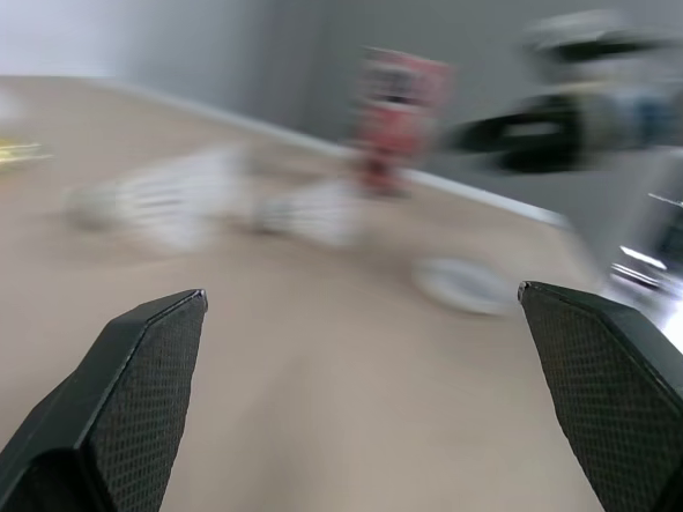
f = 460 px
Nearer to camera: the surface at (461,290), or the surface at (173,45)?
The surface at (461,290), by the look of it.
Distance, the surface at (161,38) to the surface at (461,290)?
roughly 83.7 centimeters
Estimate the distance between the camera and the surface at (161,38).
Depth: 88.1 centimeters.
Please report the distance between the lens and the surface at (184,418).
8.7 centimeters or so.
